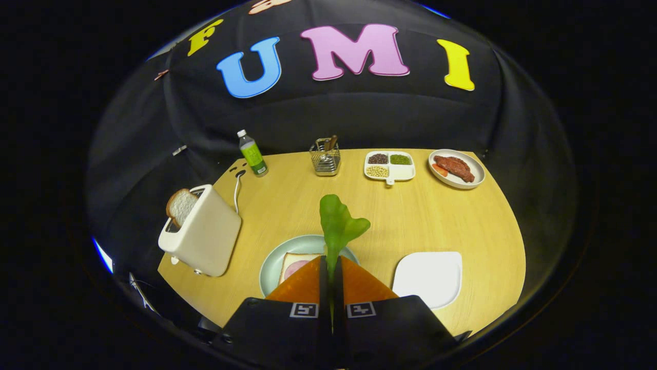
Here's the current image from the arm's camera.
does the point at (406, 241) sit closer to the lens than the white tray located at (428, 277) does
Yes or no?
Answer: No.
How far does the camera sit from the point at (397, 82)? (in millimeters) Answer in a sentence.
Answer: Seen from the camera, the point at (397, 82) lies at a depth of 447 millimeters.
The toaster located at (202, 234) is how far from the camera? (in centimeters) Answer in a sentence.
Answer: The toaster located at (202, 234) has a depth from the camera of 26.9 centimeters.
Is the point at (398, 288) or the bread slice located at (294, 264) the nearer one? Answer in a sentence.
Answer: Measured from the camera, the closer of the point at (398, 288) and the bread slice located at (294, 264) is the point at (398, 288).
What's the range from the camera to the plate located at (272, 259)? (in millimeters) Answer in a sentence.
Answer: The distance between the lens and the plate located at (272, 259) is 312 millimeters.
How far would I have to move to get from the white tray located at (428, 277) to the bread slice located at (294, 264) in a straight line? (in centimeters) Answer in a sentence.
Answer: Measured in 3D, the distance from the white tray located at (428, 277) to the bread slice located at (294, 264) is 25.9 centimeters.
